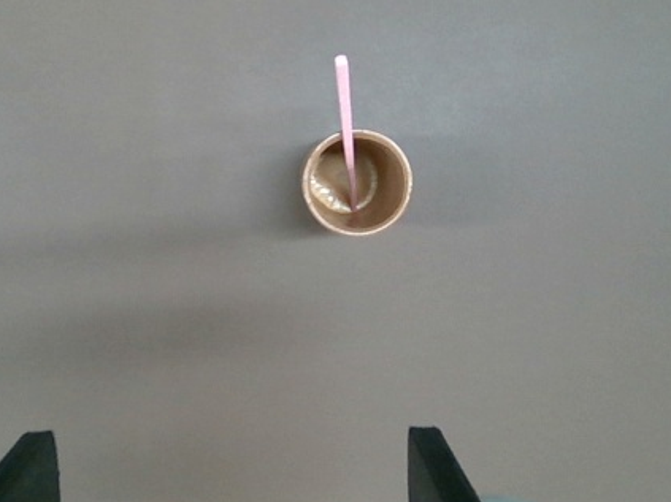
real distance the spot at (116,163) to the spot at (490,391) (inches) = 16.9
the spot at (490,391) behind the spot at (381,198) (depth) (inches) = 3.5
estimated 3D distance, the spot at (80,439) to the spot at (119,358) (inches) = 3.8
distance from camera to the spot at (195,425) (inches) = 24.2
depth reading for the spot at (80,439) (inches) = 23.9
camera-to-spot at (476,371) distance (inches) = 24.7
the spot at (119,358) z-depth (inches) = 23.6
